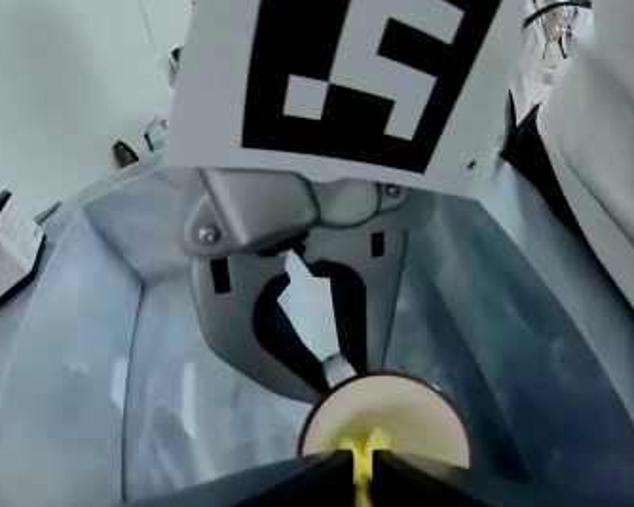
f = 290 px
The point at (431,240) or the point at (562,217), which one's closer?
point at (562,217)
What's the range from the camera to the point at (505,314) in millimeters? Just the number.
147
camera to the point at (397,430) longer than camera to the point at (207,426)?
No.
